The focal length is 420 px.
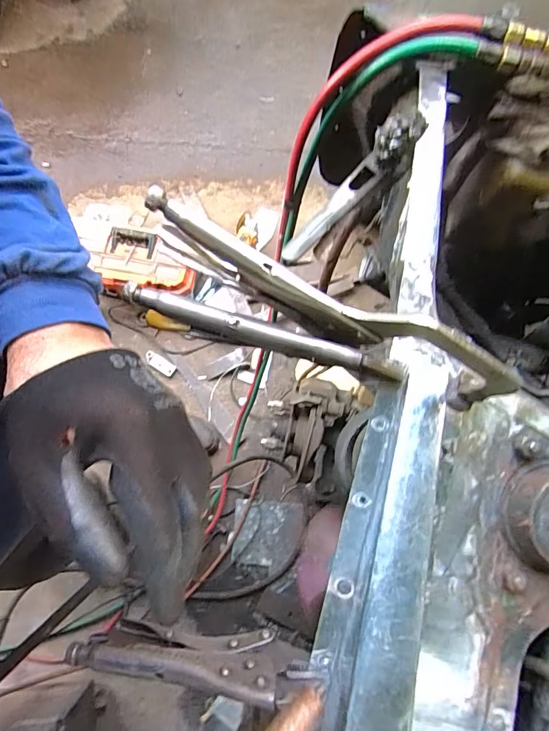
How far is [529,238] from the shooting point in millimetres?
529

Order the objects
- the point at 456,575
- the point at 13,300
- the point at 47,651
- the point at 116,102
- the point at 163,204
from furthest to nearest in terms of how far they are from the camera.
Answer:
the point at 116,102, the point at 47,651, the point at 456,575, the point at 163,204, the point at 13,300

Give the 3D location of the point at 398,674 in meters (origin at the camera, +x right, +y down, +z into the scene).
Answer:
(0.076, 0.191, 0.265)

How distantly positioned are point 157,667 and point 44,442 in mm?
243

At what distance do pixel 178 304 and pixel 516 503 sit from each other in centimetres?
28.8

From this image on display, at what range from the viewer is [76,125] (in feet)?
5.276

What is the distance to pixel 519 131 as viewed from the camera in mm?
448

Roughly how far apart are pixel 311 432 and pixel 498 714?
1.797 feet

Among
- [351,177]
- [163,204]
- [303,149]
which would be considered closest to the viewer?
[163,204]

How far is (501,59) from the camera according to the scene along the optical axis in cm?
39.7

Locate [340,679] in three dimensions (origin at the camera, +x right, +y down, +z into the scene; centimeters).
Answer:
(4.7, 22.6, 30.7)

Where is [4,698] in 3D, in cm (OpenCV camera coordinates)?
(-68.2, 84.2, 103.5)

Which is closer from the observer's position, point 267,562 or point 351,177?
point 351,177

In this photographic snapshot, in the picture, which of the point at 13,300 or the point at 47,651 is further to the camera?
the point at 47,651

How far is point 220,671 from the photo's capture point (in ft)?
1.048

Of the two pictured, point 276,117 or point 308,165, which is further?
point 276,117

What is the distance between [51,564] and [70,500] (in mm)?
650

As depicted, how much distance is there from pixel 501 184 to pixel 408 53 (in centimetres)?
16.8

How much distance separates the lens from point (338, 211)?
15.72 inches

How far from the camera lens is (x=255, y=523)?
1290mm

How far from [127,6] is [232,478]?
1.973 m

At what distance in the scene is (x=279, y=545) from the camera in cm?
126.6

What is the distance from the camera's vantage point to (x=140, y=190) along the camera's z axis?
153.8cm
